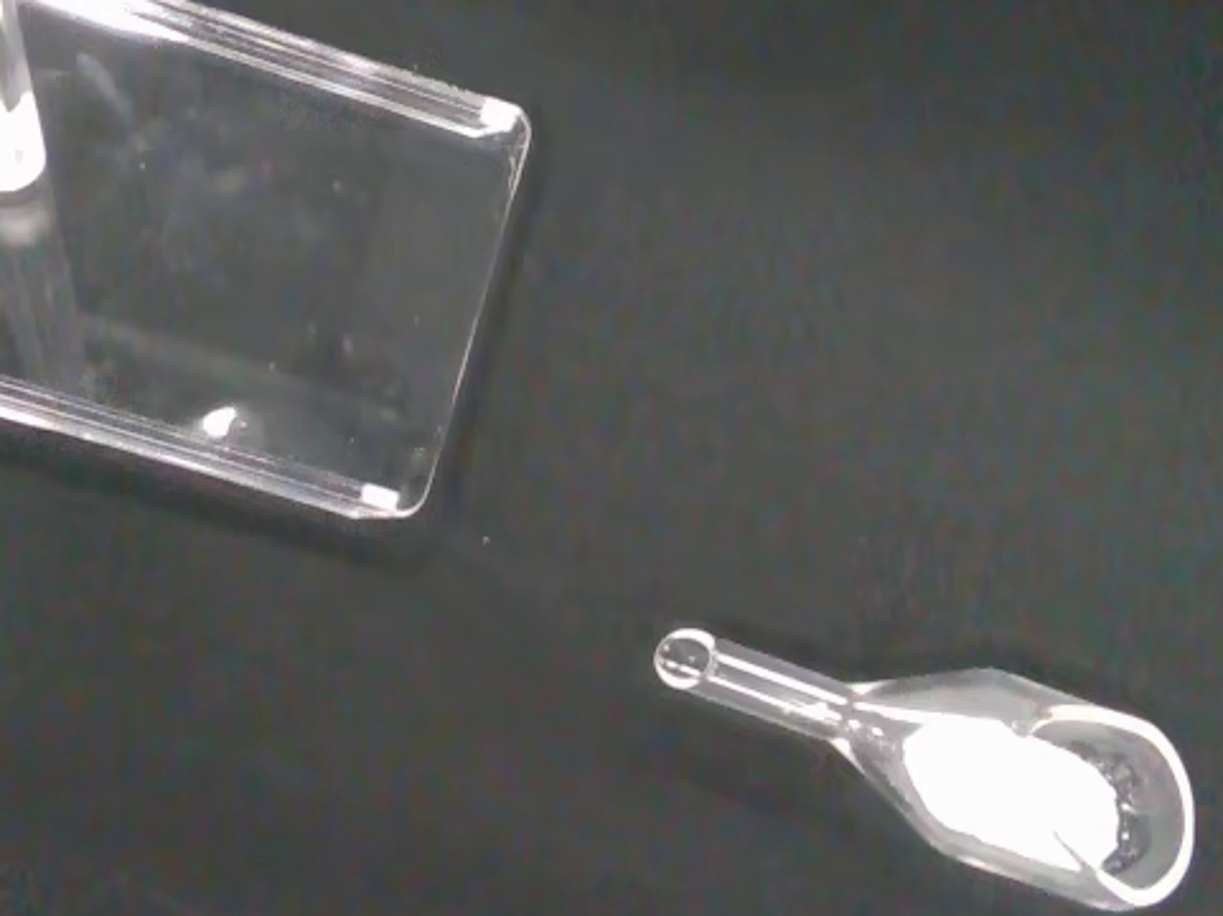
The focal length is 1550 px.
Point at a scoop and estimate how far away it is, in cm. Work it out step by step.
Location: (972, 774)
Edge pixels: (654, 653), (1194, 841)
Span in the image = √((1194 − 654)² + (841 − 653)²) = 572 px
Physical span ≈ 10.9 cm
Distance = focal length × physical span / span in the image = 1550 × 10.9 / 572 = 29.5 cm
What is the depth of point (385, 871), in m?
0.276
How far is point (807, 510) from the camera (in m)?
0.317
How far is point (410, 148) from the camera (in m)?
0.327
